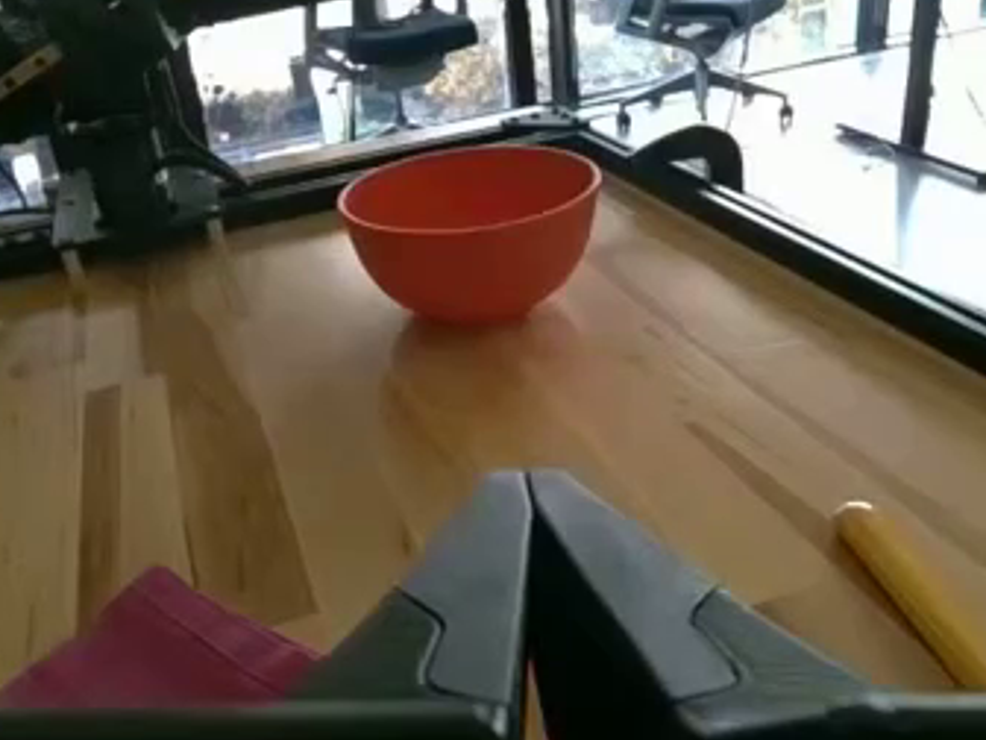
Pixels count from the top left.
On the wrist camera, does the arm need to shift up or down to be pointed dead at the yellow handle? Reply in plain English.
The answer is down.
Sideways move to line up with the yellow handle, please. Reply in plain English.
Estimate: 5.8 inches to the right.
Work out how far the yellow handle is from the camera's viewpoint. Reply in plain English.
The yellow handle sits about 13.4 inches away.
